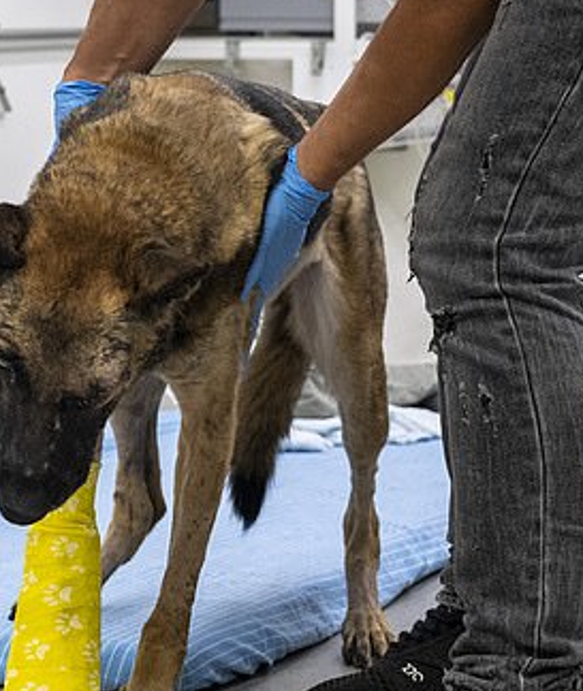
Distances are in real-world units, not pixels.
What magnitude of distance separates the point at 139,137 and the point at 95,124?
0.07 m

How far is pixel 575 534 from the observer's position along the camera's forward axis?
2003 millimetres

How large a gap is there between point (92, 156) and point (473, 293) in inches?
20.9

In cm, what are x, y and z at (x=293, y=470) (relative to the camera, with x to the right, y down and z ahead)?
(0, 23, 370)

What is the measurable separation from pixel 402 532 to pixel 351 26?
1697 millimetres

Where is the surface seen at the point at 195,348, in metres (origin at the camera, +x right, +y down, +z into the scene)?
(-0.11, 0.00, 2.29)

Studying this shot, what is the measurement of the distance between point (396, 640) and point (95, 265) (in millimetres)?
839

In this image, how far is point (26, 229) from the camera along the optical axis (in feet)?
7.06

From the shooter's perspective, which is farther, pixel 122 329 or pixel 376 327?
pixel 376 327

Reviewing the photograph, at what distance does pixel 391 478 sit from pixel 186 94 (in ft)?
4.52

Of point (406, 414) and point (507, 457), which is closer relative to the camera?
point (507, 457)

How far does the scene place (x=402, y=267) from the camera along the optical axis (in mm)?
5268

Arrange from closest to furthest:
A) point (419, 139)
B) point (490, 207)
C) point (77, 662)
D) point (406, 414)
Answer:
point (490, 207) → point (77, 662) → point (406, 414) → point (419, 139)

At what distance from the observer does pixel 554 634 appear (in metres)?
2.02

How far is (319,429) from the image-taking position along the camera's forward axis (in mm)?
4009

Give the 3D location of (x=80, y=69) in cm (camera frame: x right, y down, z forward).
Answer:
(-27, -36, 254)

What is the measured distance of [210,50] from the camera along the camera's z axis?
15.4ft

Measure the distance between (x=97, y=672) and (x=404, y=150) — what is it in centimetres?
292

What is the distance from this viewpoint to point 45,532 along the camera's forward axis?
234 cm

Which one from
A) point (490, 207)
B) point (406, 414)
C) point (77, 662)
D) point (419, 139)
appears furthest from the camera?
point (419, 139)

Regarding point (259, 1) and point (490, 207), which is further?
point (259, 1)

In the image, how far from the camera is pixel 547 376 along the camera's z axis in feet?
6.47

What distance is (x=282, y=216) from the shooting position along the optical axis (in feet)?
7.20
